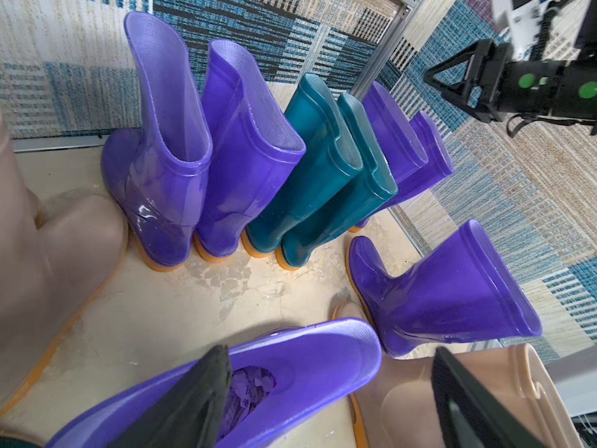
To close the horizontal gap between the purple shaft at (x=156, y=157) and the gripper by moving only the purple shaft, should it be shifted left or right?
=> right
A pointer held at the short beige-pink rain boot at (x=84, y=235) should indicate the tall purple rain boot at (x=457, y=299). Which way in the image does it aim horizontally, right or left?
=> right
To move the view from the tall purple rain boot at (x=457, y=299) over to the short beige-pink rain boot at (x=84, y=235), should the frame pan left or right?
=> left
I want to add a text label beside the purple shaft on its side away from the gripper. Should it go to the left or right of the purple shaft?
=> left
